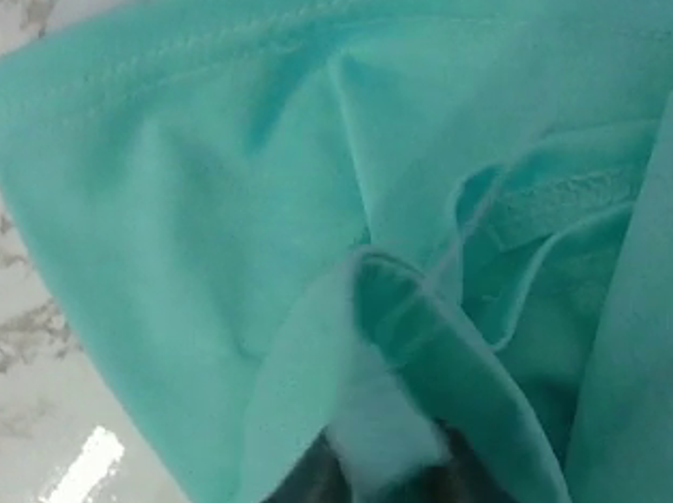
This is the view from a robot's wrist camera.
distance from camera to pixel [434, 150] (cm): 17
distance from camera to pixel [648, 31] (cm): 15
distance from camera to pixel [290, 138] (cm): 18
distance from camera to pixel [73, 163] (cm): 19
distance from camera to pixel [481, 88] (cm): 16
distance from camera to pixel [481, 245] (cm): 16
